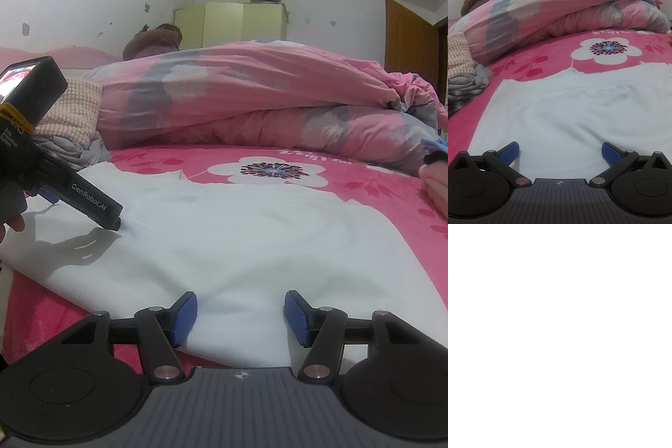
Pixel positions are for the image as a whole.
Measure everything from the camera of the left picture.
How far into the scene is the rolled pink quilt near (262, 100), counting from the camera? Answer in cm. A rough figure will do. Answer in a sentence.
The z-distance from the camera to the rolled pink quilt near (262, 100) is 63cm.
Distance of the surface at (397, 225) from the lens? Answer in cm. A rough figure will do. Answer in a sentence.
The distance between the lens and the surface at (397, 225) is 31cm.
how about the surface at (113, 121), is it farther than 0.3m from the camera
yes
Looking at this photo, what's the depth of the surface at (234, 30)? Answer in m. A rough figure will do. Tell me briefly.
Measured from the camera, the surface at (234, 30) is 1.78m away.
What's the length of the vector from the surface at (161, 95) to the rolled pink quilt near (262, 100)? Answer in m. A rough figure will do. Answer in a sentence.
Measured point to point, the surface at (161, 95) and the rolled pink quilt near (262, 100) are 0.27m apart.
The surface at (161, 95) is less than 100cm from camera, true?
yes
